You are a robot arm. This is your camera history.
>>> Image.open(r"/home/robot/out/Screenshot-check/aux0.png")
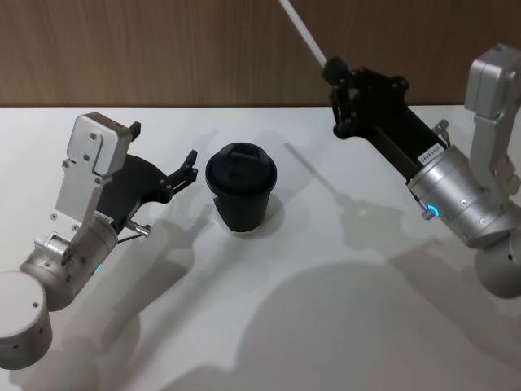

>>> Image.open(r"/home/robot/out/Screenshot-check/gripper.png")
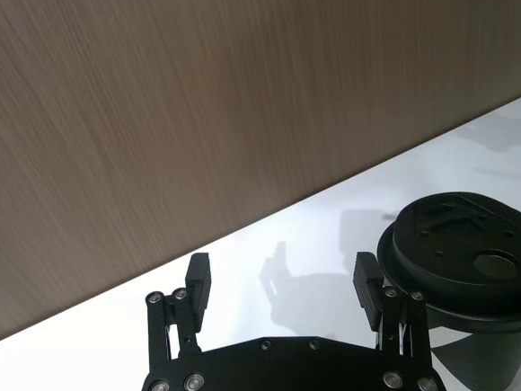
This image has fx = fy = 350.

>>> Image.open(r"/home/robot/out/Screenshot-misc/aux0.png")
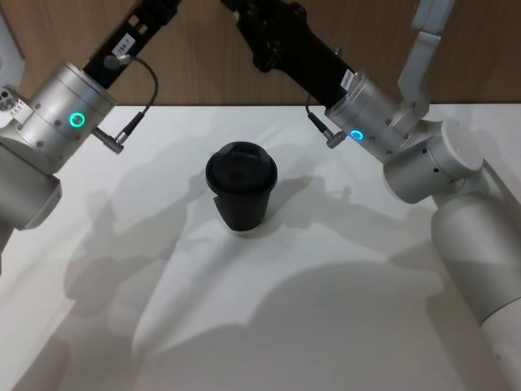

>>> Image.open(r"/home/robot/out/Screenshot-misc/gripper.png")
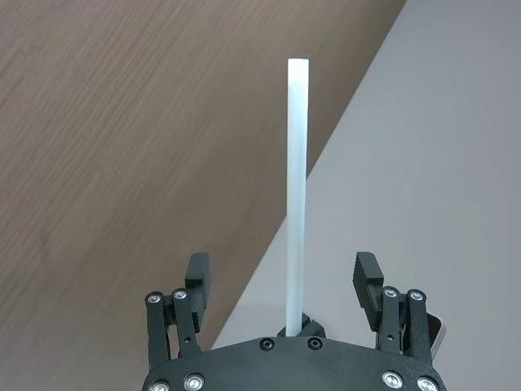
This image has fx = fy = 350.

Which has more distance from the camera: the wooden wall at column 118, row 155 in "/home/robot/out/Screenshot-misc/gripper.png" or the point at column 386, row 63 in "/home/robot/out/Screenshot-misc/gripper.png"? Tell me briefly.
The point at column 386, row 63 in "/home/robot/out/Screenshot-misc/gripper.png", it's more distant.
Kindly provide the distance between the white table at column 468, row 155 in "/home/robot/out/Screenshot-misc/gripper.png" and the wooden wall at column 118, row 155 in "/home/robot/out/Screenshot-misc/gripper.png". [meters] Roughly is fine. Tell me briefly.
They're about 0.71 m apart.
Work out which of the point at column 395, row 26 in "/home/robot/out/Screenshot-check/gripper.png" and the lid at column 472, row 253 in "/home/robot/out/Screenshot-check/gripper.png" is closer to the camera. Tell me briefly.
Pretty sure it's the lid at column 472, row 253 in "/home/robot/out/Screenshot-check/gripper.png".
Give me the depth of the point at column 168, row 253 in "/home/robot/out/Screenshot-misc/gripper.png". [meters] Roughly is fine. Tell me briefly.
That's 0.49 m.
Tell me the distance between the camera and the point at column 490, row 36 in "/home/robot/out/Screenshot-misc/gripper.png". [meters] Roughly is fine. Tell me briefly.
Depth: 0.78 m.
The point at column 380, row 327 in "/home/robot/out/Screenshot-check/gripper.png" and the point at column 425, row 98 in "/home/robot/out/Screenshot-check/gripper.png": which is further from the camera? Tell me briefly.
The point at column 425, row 98 in "/home/robot/out/Screenshot-check/gripper.png" sits farther back.
